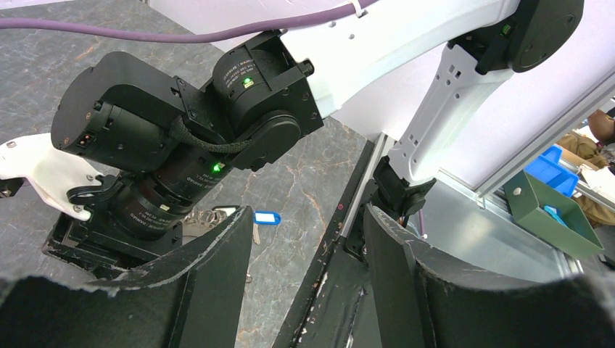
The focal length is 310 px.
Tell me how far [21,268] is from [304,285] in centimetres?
32.0

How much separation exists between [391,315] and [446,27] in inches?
8.82

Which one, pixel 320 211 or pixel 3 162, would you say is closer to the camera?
pixel 3 162

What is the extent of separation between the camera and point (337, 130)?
74.3cm

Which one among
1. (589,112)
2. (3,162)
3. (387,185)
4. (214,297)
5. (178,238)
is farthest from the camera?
(589,112)

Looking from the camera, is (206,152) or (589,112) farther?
(589,112)

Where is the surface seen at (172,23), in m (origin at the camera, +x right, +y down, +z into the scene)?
(-0.345, -0.372, 0.764)

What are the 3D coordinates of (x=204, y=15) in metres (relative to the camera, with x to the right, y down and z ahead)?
(-0.276, -0.409, 0.798)

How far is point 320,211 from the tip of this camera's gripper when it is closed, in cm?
39.9

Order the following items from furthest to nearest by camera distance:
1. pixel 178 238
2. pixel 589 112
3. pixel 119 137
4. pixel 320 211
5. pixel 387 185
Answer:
pixel 589 112 → pixel 320 211 → pixel 387 185 → pixel 178 238 → pixel 119 137

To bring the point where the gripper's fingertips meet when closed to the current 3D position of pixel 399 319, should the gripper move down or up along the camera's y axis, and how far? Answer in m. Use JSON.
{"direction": "down", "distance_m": 0.023}

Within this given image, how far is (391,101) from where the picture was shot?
2.497ft

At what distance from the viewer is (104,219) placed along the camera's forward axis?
24.5cm

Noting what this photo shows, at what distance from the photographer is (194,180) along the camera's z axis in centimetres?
23.9

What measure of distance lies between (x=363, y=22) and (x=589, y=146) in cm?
170.2

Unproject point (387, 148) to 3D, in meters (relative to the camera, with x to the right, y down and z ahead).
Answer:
(0.186, -0.066, 0.777)

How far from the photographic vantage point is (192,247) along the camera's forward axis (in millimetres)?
94

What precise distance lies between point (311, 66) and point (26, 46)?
591 mm

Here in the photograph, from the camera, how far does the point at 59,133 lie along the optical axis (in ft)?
0.616

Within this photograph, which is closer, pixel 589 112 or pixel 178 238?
pixel 178 238

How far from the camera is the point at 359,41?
0.717 ft

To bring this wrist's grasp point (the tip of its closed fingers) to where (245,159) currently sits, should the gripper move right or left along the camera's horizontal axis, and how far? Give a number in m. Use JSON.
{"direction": "left", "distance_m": 0.047}

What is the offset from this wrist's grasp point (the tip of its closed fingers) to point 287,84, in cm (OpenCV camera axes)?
(-1.5, -7.9, 5.9)

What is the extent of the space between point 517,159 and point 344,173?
1.362 feet

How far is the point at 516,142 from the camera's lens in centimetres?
70.6

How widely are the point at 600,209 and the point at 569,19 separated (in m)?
1.314

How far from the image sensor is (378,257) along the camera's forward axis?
11.7cm
